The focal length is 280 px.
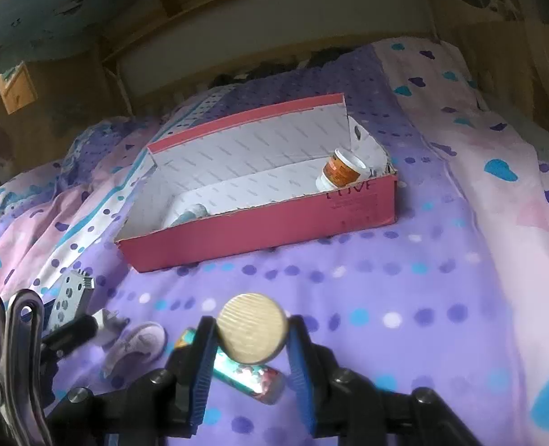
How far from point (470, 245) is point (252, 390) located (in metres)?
0.181

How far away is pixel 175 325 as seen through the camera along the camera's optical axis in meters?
0.201

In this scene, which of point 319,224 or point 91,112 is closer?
point 319,224

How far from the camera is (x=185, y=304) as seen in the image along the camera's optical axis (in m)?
0.217

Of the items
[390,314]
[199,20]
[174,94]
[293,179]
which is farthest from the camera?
[174,94]

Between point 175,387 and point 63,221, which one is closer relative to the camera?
point 175,387

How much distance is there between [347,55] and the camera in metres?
0.703

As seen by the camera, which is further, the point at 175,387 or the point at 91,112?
the point at 91,112

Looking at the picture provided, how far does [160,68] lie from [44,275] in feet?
5.086

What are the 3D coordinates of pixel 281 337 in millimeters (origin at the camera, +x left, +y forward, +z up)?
(-3, 102, -45)

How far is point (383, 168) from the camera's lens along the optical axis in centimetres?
26.0

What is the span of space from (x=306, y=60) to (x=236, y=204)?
1112 mm

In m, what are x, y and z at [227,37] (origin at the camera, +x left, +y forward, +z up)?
(0.221, 1.201, 0.980)

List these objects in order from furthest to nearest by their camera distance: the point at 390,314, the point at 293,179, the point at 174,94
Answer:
the point at 174,94 → the point at 293,179 → the point at 390,314

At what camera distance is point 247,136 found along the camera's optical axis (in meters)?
0.350

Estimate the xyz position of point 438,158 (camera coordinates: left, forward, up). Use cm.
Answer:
(-18.8, 27.3, 7.8)

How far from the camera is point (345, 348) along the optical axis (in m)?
0.148

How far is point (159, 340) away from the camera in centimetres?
19.2

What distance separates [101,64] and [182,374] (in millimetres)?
1962

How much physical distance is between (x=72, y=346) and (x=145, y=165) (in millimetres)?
416

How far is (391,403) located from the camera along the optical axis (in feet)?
0.201

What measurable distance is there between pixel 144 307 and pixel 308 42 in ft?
4.366

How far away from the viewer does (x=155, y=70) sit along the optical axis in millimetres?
1411
